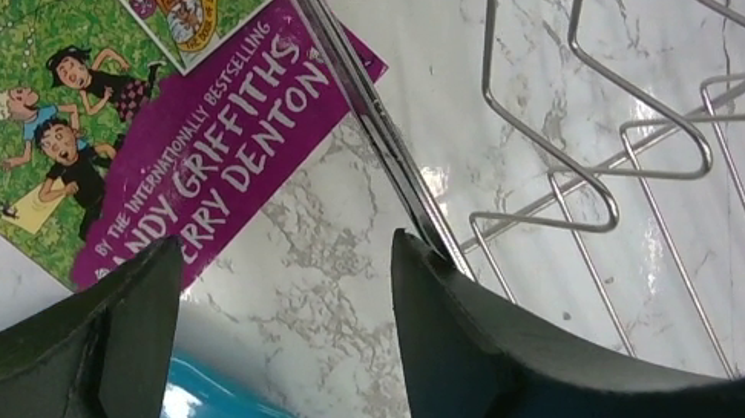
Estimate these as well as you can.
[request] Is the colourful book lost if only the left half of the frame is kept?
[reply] No.
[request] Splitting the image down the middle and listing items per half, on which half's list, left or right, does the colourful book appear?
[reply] Left.
